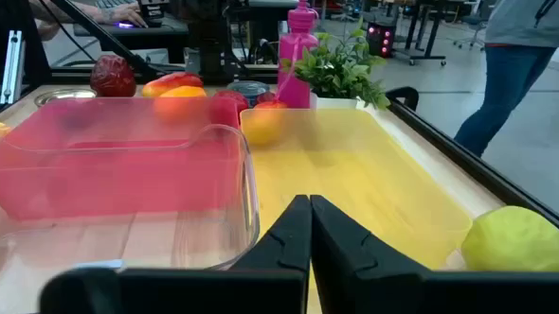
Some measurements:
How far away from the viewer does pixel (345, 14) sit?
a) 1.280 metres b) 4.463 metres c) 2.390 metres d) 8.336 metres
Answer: b)
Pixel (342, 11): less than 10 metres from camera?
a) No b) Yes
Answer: b)
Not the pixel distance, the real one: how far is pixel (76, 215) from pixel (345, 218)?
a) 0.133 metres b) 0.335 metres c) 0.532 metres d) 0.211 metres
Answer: b)
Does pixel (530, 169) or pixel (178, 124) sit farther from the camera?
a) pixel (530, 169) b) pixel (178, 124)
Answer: a)
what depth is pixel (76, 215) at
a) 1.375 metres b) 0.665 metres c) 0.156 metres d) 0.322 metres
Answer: d)
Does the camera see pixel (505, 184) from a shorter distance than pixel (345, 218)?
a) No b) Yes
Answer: a)
